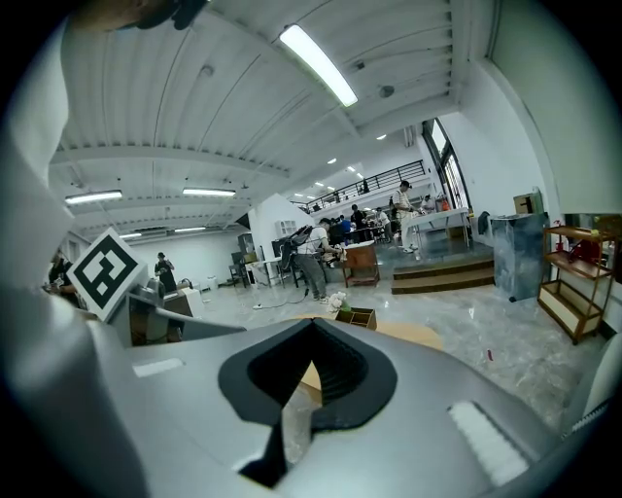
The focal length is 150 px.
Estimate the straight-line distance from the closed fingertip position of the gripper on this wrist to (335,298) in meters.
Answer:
0.71

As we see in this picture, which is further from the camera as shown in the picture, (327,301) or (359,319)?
(327,301)

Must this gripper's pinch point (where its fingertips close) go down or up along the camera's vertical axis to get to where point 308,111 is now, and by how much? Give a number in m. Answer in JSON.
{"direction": "up", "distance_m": 1.982}

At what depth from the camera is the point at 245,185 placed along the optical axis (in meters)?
3.11

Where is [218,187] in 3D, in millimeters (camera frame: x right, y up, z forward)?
(-2303, 1455, 3052)

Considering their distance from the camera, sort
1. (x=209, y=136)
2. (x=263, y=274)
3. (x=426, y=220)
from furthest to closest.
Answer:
(x=263, y=274), (x=426, y=220), (x=209, y=136)

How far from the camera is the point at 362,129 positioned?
209.4 centimetres

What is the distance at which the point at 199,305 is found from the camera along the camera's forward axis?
2.52m

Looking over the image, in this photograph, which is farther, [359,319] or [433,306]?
[433,306]

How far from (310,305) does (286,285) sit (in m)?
1.72

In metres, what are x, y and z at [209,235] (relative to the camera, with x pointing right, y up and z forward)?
(-3.741, 0.407, 4.644)

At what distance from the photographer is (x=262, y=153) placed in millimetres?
2388

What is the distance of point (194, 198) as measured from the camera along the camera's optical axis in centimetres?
303.1

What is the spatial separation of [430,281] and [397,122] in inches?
100.17

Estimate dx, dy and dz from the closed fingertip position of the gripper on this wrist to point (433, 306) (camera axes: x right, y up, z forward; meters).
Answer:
(1.314, -0.594, 1.147)

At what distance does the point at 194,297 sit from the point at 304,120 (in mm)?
3825

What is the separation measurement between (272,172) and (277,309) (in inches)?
108.69

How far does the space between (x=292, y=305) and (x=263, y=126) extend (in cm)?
290.1

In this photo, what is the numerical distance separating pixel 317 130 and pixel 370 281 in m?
2.76

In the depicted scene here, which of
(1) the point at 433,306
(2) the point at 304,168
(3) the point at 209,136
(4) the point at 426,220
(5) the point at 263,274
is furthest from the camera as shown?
(5) the point at 263,274

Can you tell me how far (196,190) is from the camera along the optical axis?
2.29m

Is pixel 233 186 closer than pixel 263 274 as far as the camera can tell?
Yes

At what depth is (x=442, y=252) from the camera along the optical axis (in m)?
2.18

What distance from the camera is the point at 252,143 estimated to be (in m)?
2.05

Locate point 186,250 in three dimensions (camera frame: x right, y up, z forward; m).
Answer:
(-4.376, -0.115, 4.125)

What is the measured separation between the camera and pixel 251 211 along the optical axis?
442.9 centimetres

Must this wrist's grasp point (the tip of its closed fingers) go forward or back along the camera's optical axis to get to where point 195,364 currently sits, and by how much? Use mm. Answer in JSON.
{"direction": "back", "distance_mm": 61}
